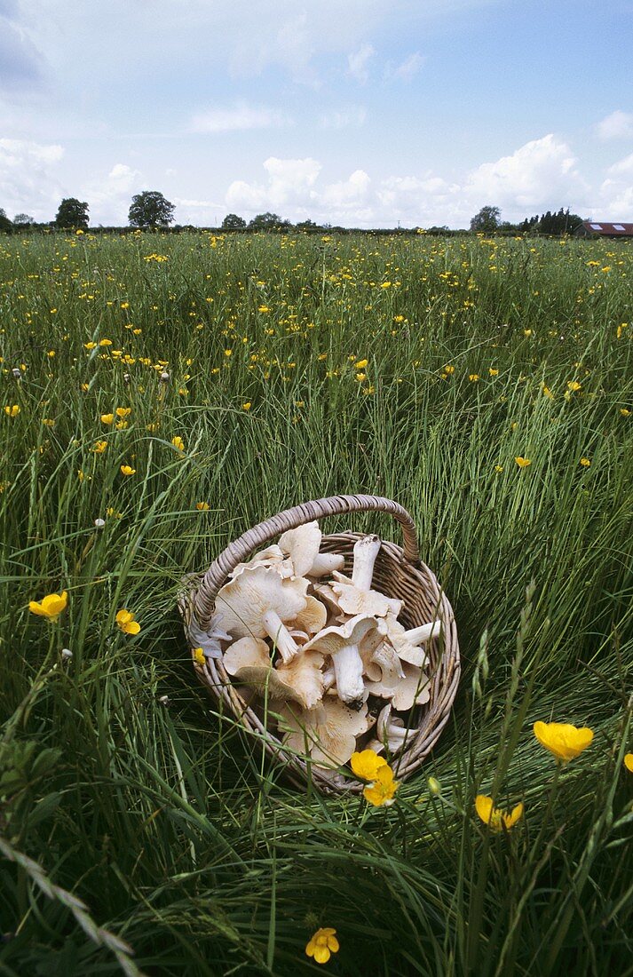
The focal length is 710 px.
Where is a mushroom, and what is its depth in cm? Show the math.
Location: (280, 677)
Opposite edges: (225, 654), (322, 689)
Span in pixels = √((322 - 225)² + (689 - 654)²) = 103 px
Actual span ≈ 11.4 cm
Depth = focal length · actual span / span in pixels = 710 · 11.4 / 103 = 78.6 cm
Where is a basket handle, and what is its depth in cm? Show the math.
Location: (292, 523)
Opposite edges: (201, 582), (398, 504)
Span in pixels = √((398 - 201)² + (582 - 504)²) = 212 px
Actual span ≈ 23.8 cm
Depth = focal length · actual span / span in pixels = 710 · 23.8 / 212 = 79.7 cm
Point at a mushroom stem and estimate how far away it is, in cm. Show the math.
Location: (349, 675)
Opposite edges: (344, 645), (352, 709)
Span in pixels = √((352 - 344)² + (709 - 645)²) = 64 px
Actual span ≈ 7.2 cm
Depth = focal length · actual span / span in pixels = 710 · 7.2 / 64 = 79.9 cm
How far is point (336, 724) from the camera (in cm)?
79.3
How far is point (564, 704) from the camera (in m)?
0.801
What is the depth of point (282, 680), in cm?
76.5
